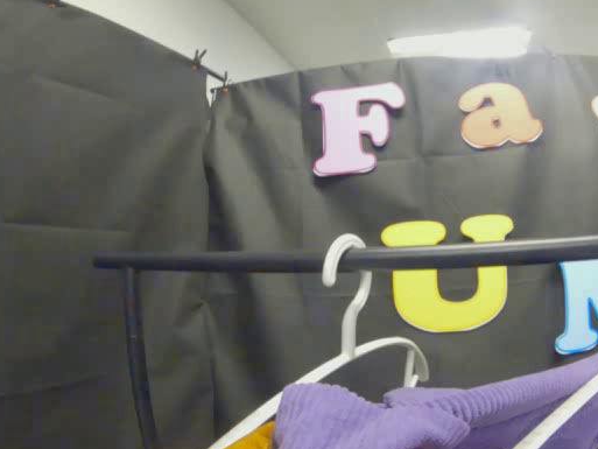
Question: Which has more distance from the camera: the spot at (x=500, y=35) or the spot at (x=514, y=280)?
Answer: It's the spot at (x=500, y=35).

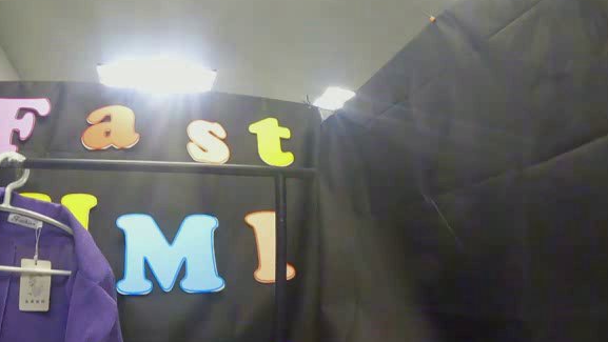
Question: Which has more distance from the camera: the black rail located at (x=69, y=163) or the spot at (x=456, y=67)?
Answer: It's the spot at (x=456, y=67).

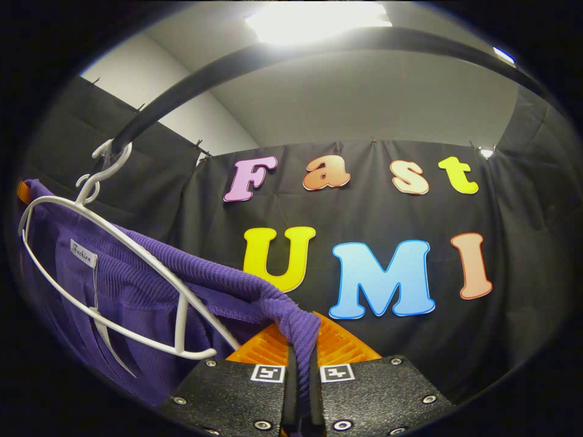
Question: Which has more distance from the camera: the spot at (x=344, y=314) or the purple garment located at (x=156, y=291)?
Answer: It's the spot at (x=344, y=314).

